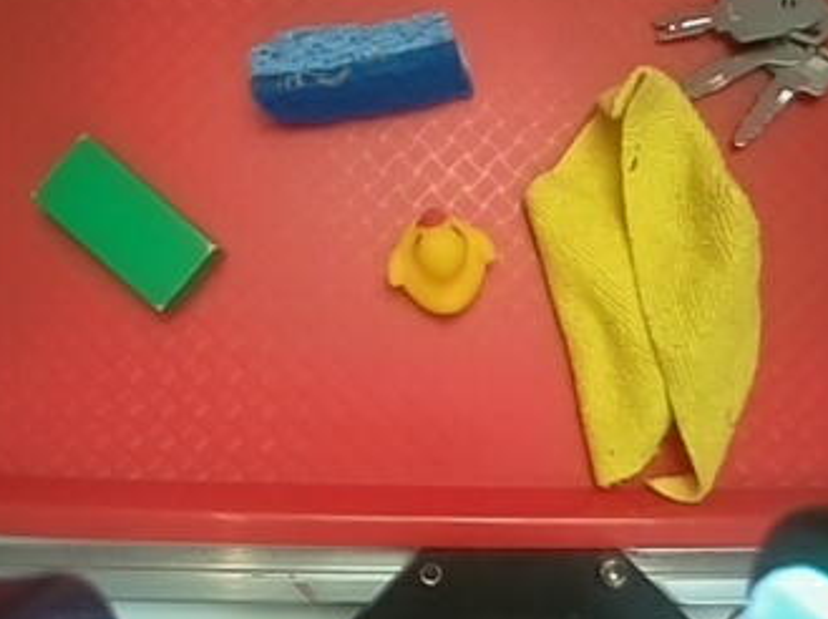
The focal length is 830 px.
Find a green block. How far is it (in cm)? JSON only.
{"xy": [129, 222], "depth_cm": 28.0}
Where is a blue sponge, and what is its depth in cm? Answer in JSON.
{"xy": [356, 69], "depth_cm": 27.0}
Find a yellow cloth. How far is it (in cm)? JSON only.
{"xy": [650, 275], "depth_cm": 26.8}
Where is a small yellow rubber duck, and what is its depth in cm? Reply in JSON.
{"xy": [444, 260], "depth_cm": 27.4}
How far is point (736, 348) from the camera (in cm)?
26.8
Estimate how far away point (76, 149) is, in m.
0.278
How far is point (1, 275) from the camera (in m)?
0.292
